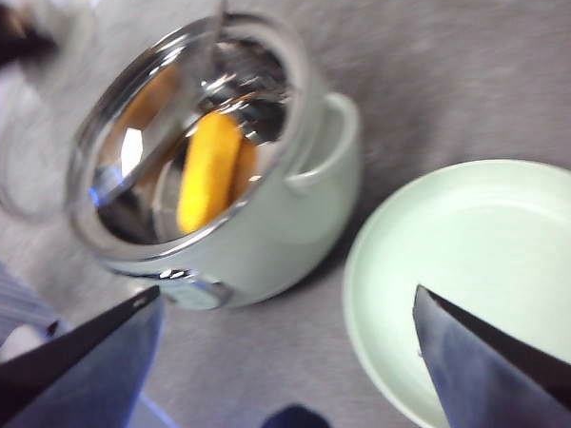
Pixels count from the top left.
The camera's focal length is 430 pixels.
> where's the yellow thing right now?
It's inside the open pale green container with the shiny interior.
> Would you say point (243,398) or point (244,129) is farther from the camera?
point (244,129)
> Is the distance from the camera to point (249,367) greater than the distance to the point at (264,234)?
yes
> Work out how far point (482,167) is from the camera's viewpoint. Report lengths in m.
0.330 m
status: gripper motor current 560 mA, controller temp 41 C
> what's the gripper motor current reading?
560 mA
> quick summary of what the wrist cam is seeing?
Two gripper fingers over a grey surface with an empty pale green plate and a tilted, pale green, metal-lined pot holding something yellow.
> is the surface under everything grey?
Yes, it's grey.
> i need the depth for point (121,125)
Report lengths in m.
0.416 m
